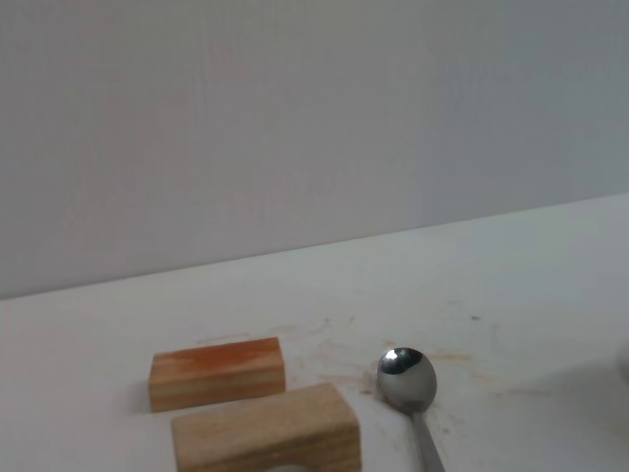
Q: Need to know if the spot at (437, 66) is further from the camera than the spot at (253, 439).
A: yep
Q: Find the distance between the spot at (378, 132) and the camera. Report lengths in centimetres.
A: about 49.7 cm
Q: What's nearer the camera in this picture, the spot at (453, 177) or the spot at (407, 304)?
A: the spot at (407, 304)
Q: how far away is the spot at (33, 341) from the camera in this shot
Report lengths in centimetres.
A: about 35.6 cm
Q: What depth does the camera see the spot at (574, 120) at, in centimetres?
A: about 57.1 cm
